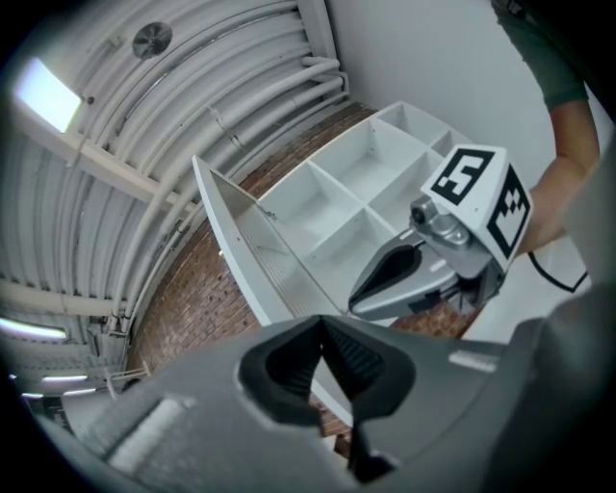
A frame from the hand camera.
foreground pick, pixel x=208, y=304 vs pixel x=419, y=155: pixel x=419, y=155
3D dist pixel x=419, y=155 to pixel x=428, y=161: 6.9 centimeters
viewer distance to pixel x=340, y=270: 63.0 centimeters
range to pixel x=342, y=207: 63.6 centimeters
